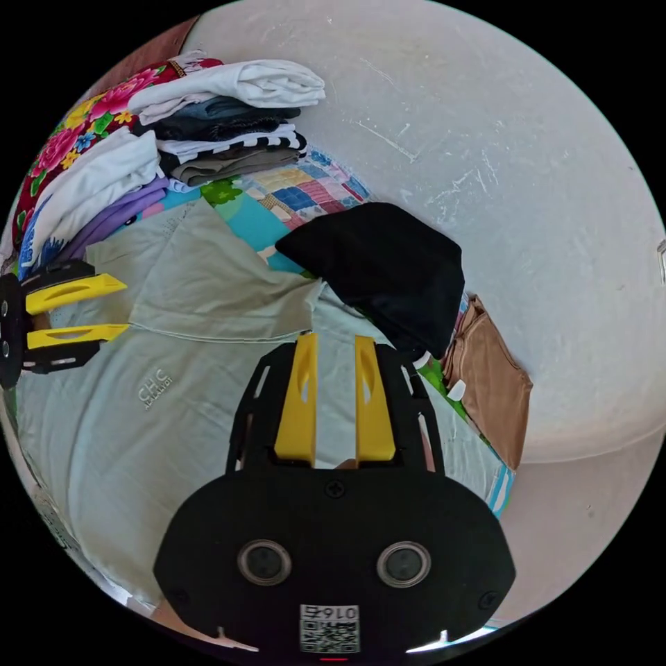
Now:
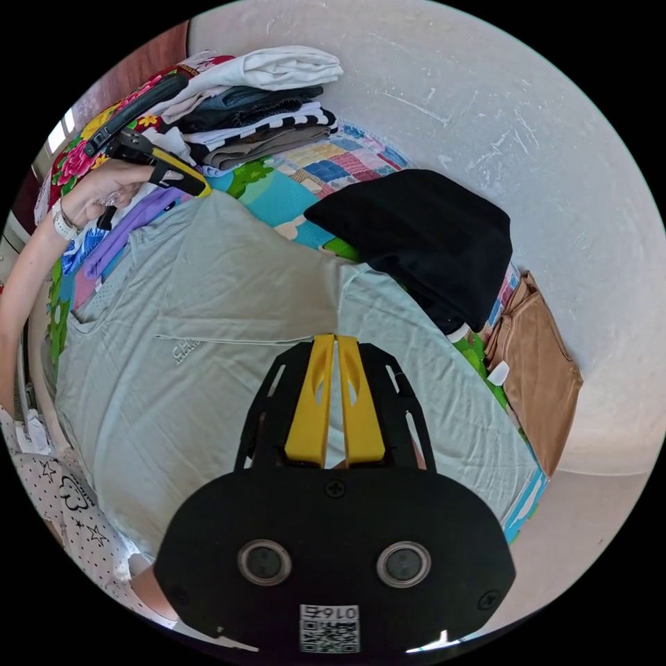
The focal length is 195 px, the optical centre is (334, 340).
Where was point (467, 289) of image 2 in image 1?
[430, 323]
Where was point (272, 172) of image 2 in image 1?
[241, 195]
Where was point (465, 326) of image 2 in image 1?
[427, 353]
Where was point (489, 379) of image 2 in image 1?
[449, 396]
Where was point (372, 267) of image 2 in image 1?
[343, 301]
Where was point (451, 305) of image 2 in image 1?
[417, 339]
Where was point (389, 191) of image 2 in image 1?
[357, 226]
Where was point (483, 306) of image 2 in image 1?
[445, 338]
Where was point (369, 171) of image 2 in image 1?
[334, 201]
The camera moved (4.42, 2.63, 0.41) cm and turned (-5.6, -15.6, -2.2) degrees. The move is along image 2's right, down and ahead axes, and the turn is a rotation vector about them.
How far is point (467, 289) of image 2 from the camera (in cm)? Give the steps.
Match in image 1: (430, 323)
Lens distortion: too large to triangulate
Depth by eye ≈ 24.3 cm
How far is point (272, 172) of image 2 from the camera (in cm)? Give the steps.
Match in image 1: (241, 195)
Lens distortion: too large to triangulate
Depth by eye ≈ 35.2 cm
